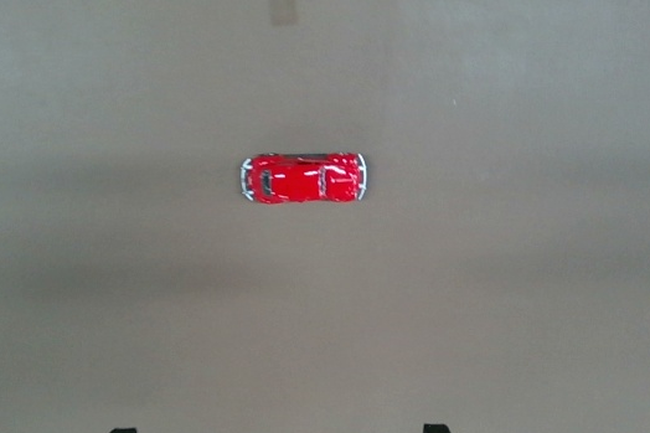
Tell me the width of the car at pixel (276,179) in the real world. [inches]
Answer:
About 1.7 inches across.
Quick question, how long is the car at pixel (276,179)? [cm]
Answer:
Somewhere around 11.9 centimeters.
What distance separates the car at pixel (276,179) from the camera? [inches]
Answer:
It's about 17.3 inches away.
